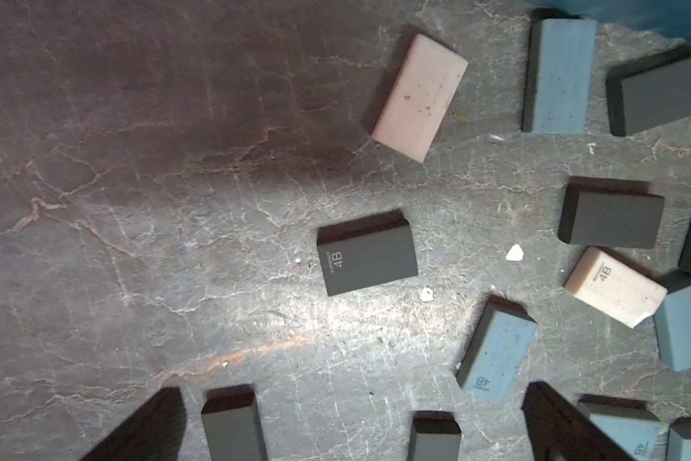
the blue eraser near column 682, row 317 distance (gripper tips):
191 millimeters.
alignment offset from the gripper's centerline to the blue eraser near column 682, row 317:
171 millimeters right, 42 millimeters down.
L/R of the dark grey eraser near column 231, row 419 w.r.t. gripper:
Left.
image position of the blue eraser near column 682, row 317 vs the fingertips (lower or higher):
Higher.
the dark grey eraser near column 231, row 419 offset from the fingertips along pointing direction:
46 millimeters.
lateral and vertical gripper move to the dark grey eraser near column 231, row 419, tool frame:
60 millimeters left, 77 millimeters down.
